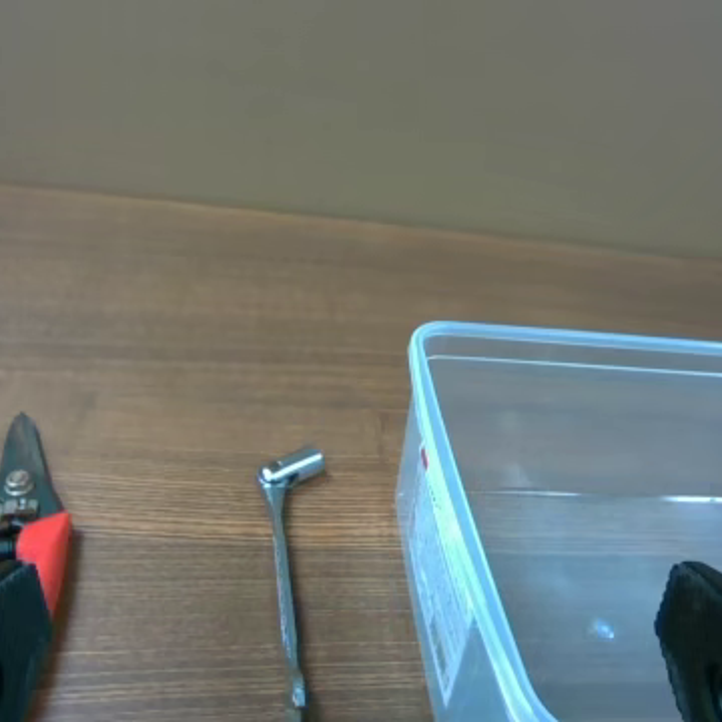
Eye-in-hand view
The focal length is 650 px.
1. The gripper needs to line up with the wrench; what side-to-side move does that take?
Close to 28mm left.
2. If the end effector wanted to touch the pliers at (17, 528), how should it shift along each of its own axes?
Shift 144mm left, 111mm down and 144mm forward.
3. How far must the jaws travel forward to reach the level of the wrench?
That'd be 201mm.
